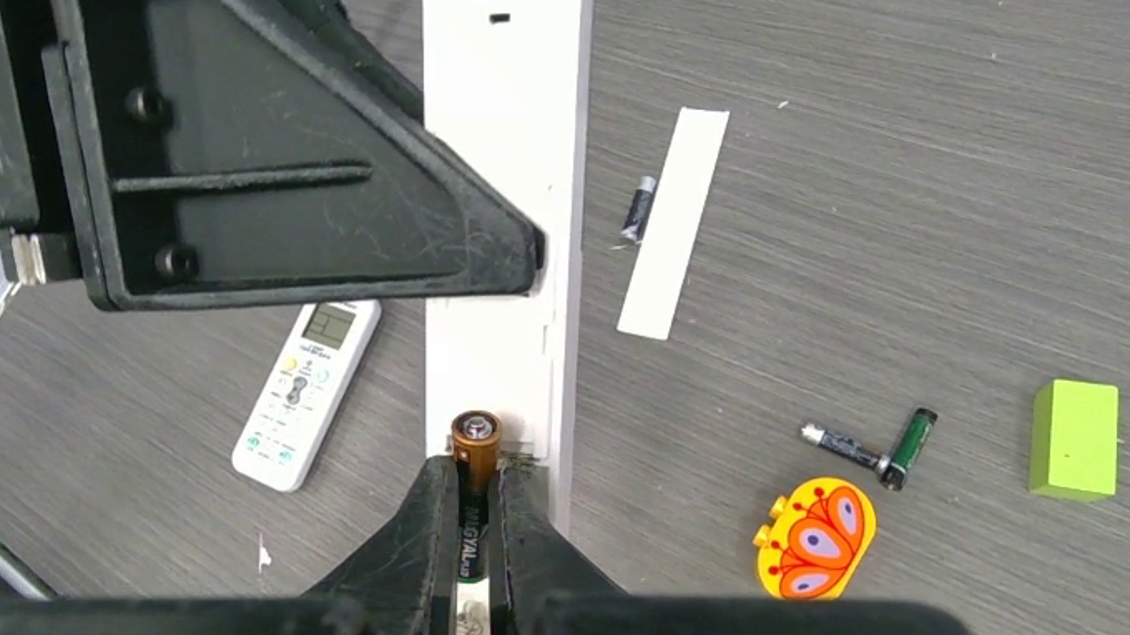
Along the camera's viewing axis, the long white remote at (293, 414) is 43.7 cm out.
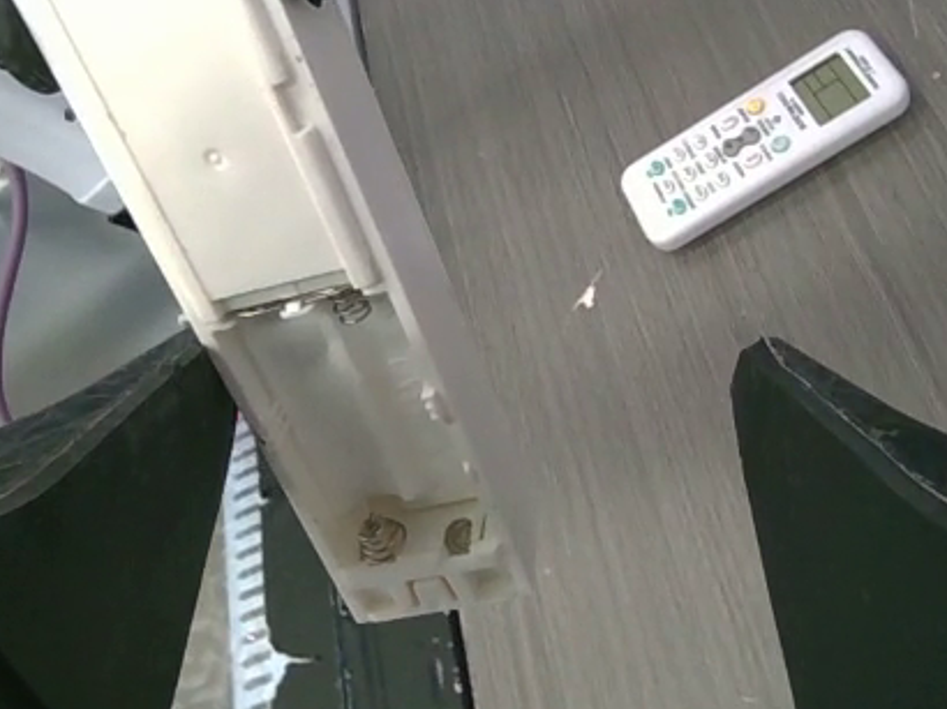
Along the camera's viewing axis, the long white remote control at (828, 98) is 44.7 cm out.
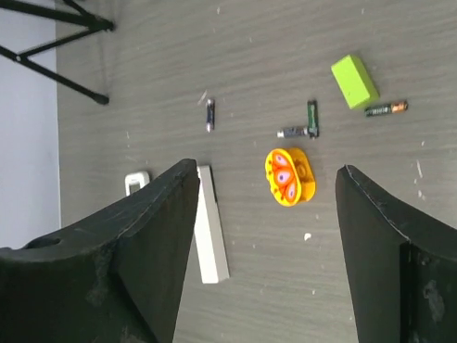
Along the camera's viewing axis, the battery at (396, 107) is 40.3 cm out.
